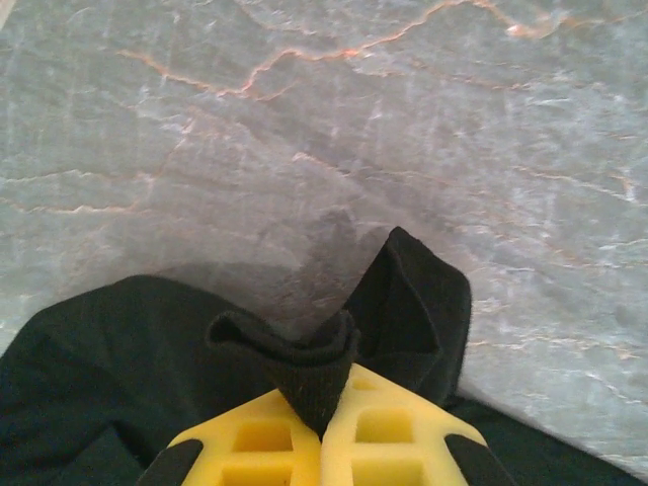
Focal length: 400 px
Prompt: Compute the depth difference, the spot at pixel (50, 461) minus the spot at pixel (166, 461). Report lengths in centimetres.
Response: 17.6 centimetres

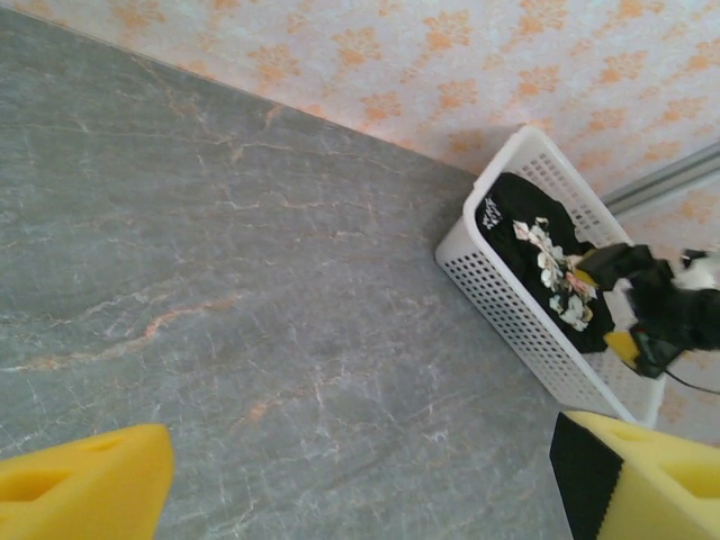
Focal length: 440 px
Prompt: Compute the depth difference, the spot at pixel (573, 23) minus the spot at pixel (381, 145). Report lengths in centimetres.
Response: -13.2 centimetres

